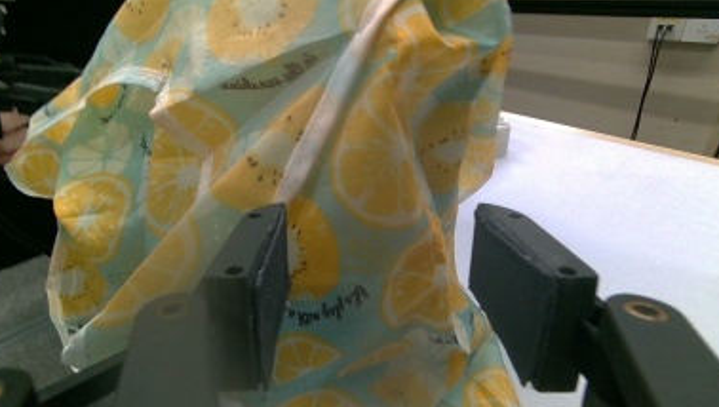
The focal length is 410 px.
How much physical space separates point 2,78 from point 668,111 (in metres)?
1.632

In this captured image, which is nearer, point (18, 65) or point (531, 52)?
point (18, 65)

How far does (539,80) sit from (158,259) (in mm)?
1669

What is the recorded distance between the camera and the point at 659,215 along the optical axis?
0.358m

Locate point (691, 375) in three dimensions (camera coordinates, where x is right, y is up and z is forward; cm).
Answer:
(4.2, -2.2, 5.3)

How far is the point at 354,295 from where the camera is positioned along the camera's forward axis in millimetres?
141

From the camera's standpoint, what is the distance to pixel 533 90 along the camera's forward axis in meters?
1.580

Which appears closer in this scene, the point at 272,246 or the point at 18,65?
the point at 272,246

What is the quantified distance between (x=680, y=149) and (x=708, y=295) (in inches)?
53.74

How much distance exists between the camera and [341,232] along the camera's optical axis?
5.21 inches

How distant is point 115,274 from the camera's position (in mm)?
193

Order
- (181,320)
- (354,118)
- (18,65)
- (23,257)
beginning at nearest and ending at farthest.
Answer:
1. (181,320)
2. (354,118)
3. (18,65)
4. (23,257)

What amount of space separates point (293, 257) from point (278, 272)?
47 millimetres

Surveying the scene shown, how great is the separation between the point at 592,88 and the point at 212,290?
1.654 metres

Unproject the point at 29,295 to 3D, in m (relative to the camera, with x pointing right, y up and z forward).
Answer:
(-1.122, -0.314, 1.347)

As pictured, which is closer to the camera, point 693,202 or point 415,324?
point 415,324

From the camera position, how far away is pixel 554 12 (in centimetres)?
111.7

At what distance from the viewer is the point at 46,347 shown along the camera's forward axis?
1.158m

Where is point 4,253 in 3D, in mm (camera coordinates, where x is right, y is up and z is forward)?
(-1152, -164, 1284)

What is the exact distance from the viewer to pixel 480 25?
13.6cm

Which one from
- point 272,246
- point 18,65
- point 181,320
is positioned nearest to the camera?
point 181,320

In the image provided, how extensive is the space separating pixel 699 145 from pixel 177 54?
163.4 centimetres

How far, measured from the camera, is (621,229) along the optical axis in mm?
346
